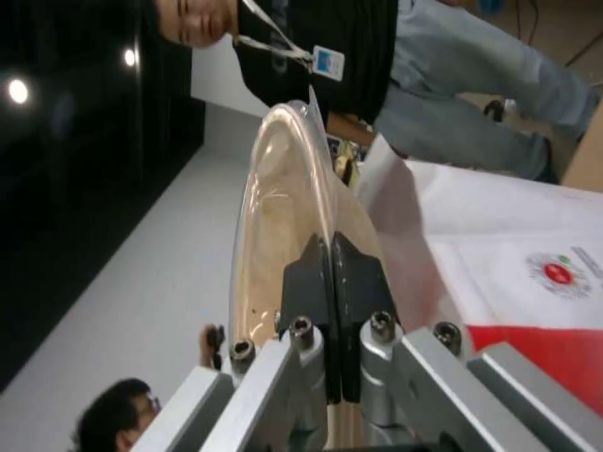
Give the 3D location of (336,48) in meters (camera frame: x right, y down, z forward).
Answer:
(0.104, -0.413, 0.921)

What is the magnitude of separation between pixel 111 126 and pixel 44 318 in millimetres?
1810

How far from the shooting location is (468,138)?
1.057m

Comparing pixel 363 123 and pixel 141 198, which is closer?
pixel 363 123

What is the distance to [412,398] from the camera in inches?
3.24

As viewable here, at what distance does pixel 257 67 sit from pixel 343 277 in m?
0.996

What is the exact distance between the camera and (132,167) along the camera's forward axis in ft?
13.333

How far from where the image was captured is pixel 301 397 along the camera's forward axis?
9.5cm

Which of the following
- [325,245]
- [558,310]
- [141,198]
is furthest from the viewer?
[141,198]

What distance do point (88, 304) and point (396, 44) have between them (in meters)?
3.183

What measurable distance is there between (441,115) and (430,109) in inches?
1.73

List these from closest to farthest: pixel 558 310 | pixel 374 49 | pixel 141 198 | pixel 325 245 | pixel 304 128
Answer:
1. pixel 325 245
2. pixel 304 128
3. pixel 558 310
4. pixel 374 49
5. pixel 141 198

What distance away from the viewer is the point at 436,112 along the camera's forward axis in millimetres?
1013

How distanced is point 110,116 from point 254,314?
4.118 m

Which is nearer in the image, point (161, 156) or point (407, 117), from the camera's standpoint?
point (407, 117)

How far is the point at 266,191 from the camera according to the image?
0.639 ft

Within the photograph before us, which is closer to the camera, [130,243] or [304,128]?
[304,128]

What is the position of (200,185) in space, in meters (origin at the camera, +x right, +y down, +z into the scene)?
(-1.515, -0.501, 4.530)

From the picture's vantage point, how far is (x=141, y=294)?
10.293 feet

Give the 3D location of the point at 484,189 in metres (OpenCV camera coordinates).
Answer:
(0.188, -0.032, 0.313)

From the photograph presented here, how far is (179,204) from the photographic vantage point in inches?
163.42

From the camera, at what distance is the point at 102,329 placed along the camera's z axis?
2790 millimetres

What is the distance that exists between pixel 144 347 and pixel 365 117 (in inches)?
105.54
